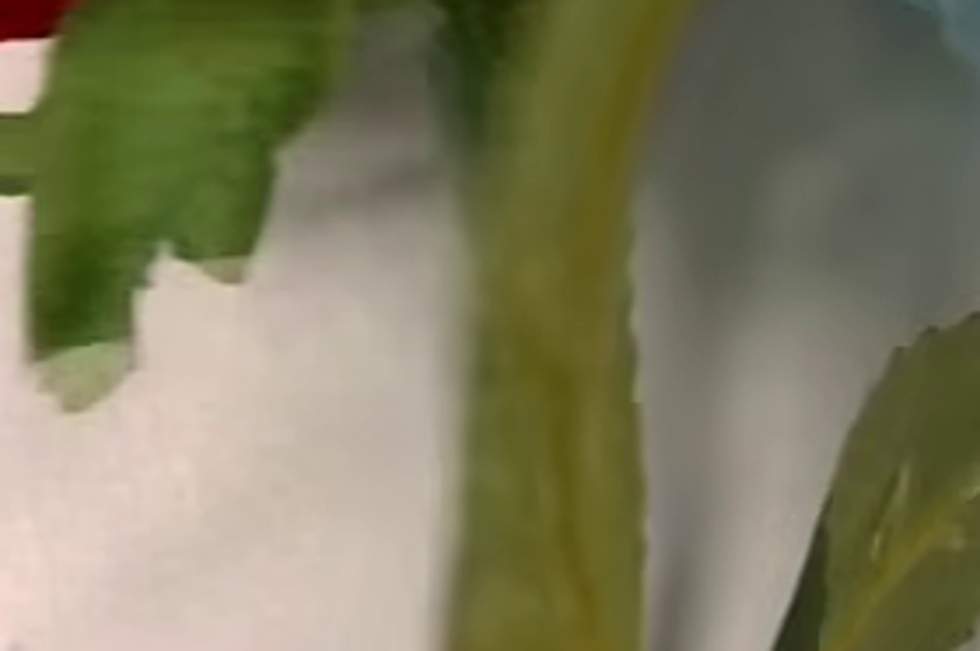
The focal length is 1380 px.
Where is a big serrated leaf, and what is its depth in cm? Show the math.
Location: (960, 453)
Opposite edges: (818, 541), (976, 632)
Apparent size = sqrt((976 - 818)**2 + (632 - 541)**2) = 182 px
Actual size ~ 1.5 cm
Distance = focal length * actual size / apparent size = 1380 * 1.5 / 182 = 11.4 cm
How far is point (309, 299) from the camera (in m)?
0.110
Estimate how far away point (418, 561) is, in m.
0.109
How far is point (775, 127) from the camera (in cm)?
11.4
